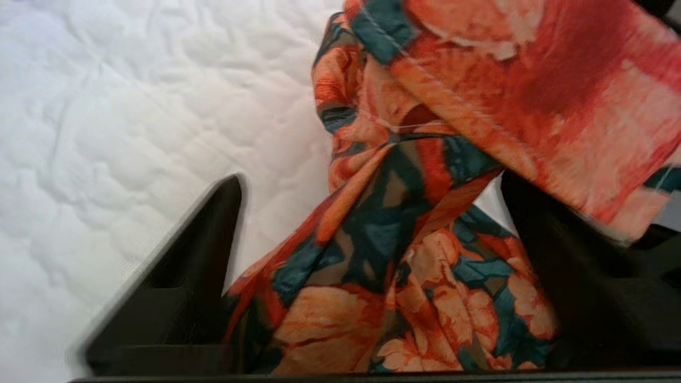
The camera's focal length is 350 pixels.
**Question:** From where this photo was taken, how far away is the surface at (19, 91) in centimeters? Leave out the unit.
**Answer:** 44.3

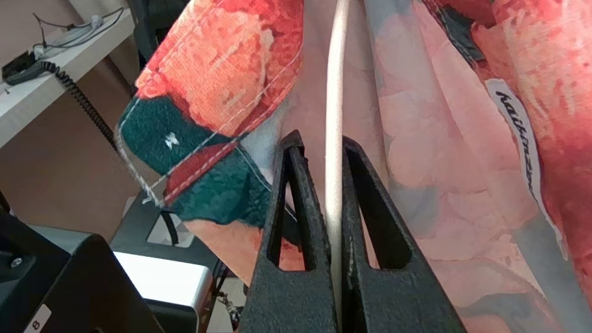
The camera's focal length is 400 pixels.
**Question:** From where this photo was taken, how far away is the surface at (47, 255) in centimeters? Leave out the unit.
**Answer:** 21.3

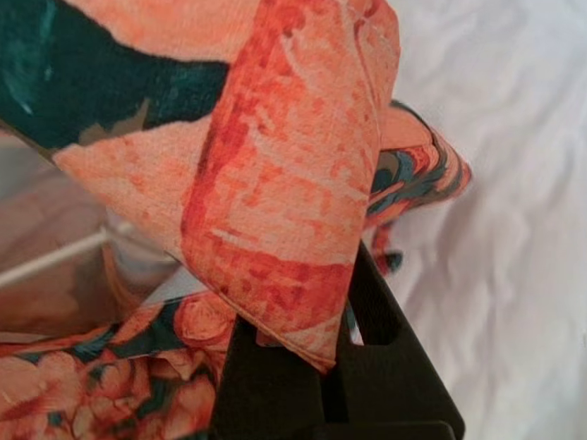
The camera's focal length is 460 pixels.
**Question:** From where this photo was taken, how far away is the surface at (506, 10) in centimeters? Leave out the unit.
**Answer:** 38.3

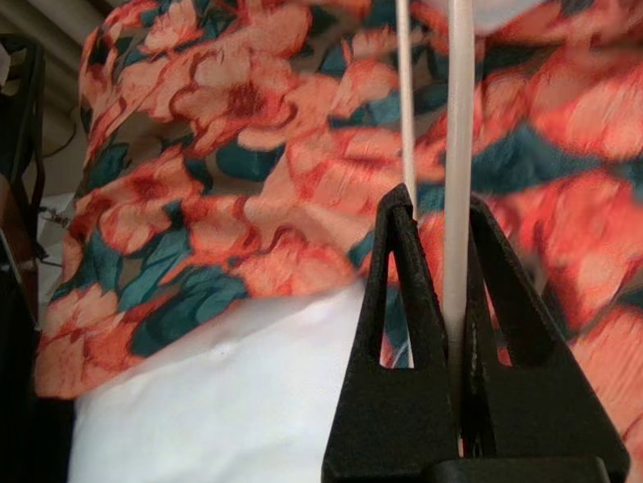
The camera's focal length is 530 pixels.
**Question:** From where this photo was taken, how far away is the surface at (239, 43) in centimeters? Leave out the unit.
**Answer:** 38.2

